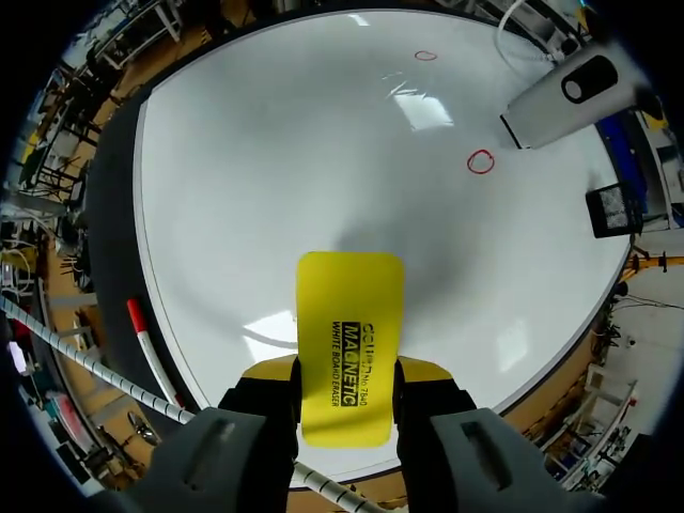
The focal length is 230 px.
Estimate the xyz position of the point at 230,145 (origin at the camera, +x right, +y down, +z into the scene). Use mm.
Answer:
(-110, -108, 170)

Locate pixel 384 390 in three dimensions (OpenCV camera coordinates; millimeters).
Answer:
(17, 61, 94)

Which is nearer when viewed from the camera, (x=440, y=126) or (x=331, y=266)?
(x=331, y=266)

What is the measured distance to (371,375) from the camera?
0.308ft

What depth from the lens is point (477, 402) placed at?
0.565ft

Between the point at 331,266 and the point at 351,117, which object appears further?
the point at 351,117

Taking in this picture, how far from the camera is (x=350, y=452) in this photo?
167 millimetres

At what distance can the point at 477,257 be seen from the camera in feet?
0.572

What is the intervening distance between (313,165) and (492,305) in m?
0.200

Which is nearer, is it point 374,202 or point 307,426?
point 307,426

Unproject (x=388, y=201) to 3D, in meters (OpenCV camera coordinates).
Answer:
(0.032, -0.048, 0.173)

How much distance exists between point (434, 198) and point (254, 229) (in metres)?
0.150

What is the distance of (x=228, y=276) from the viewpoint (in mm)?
168

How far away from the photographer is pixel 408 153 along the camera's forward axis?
0.175m

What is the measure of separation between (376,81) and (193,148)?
199 millimetres

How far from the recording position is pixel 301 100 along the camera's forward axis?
173mm

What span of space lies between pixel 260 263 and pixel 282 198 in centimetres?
5.5

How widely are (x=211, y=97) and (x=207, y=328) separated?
249mm

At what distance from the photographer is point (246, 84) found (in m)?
0.172

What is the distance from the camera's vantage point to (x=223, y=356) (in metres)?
0.166

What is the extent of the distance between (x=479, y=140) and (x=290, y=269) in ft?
0.728
